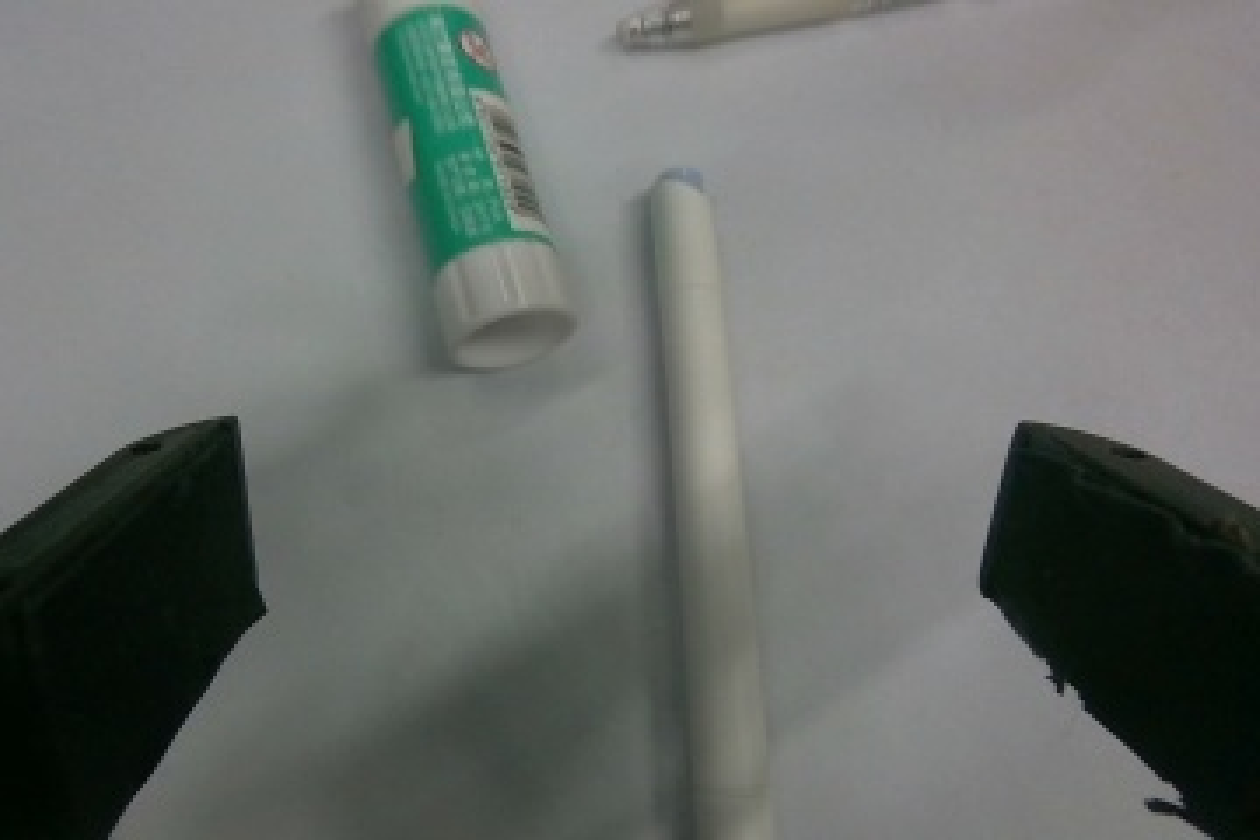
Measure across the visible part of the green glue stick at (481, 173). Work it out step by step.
Actual span ≈ 2.3 cm
Edge pixels: (410, 191), (526, 162)
Apparent span = √((526 - 410)² + (191 - 162)²) = 120 px
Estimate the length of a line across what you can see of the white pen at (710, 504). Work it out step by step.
Actual span ≈ 1.2 cm
Edge pixels: (674, 507), (740, 502)
Apparent span = √((740 - 674)² + (507 - 502)²) = 66 px
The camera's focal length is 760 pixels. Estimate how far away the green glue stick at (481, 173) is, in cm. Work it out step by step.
Distance from the camera = focal length × actual span / apparent span = 760 × 2.3 / 120 = 14.6 cm
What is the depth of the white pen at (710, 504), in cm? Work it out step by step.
Distance from the camera = focal length × actual span / apparent span = 760 × 1.2 / 66 = 13.8 cm
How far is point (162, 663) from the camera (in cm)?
7.1
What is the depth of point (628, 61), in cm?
17.7
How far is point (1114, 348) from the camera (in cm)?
15.7
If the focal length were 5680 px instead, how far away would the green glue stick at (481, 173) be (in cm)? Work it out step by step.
Distance from the camera = focal length × actual span / apparent span = 5680 × 2.3 / 120 = 108.9 cm
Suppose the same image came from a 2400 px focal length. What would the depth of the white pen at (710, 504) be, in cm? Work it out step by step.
Distance from the camera = focal length × actual span / apparent span = 2400 × 1.2 / 66 = 43.6 cm
